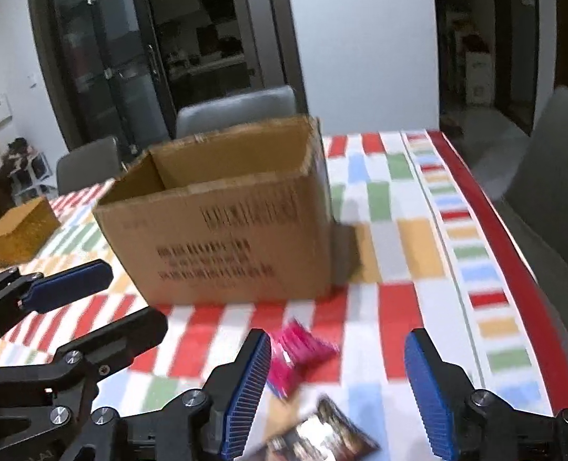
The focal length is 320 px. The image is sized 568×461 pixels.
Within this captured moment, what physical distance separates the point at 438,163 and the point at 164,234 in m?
0.457

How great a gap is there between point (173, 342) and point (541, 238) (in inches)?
31.92

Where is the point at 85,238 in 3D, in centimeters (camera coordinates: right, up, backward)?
(-43.0, -1.0, -60.4)

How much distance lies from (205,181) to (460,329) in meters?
0.355

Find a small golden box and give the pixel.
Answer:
(20, 223)

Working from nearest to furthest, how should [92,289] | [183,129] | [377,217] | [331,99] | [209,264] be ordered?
[92,289], [209,264], [377,217], [183,129], [331,99]

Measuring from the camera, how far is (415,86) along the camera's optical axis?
1250 millimetres

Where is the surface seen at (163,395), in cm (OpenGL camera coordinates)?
(-12.8, -16.0, -28.1)

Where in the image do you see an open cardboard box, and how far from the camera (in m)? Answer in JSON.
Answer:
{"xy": [228, 223], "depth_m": 0.279}

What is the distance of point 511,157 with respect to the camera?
190.3 centimetres

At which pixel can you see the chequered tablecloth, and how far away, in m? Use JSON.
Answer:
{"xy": [402, 307], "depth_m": 0.301}

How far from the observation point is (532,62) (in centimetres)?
195.7

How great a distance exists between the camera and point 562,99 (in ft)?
1.586

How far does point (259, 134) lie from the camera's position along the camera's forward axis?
37.7cm

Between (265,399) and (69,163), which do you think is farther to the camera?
(69,163)

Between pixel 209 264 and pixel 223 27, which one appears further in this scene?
pixel 223 27

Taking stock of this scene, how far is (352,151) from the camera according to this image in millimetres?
618

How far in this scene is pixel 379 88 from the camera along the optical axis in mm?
1290

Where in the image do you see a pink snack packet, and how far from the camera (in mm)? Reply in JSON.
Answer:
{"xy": [304, 352], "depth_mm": 261}

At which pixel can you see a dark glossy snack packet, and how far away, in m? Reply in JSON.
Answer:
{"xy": [302, 460], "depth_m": 0.193}

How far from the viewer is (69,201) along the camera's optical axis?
2.807ft

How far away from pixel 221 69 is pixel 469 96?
106.45 inches
